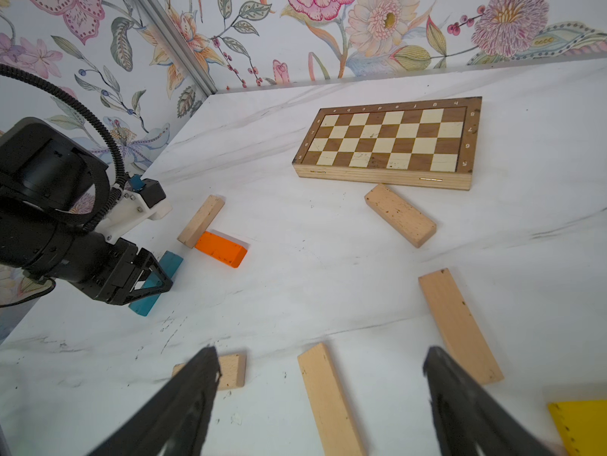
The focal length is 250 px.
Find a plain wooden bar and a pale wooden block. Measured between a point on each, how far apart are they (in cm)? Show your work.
Plain wooden bar: at (341, 442), depth ≈ 20.6 cm
Pale wooden block: at (467, 347), depth ≈ 21.1 cm
Offset across the image ≈ 12.6 cm
Depth offset = 21.1 - 20.6 = 0.5 cm
Total distance = √(offset across the image² + depth offset²) = √(12.6² + 0.5²) = 12.6 cm
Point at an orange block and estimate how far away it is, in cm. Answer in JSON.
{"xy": [212, 244], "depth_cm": 38.2}
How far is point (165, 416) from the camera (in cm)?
7.0
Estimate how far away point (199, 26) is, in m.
0.604
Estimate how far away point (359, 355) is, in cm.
24.8
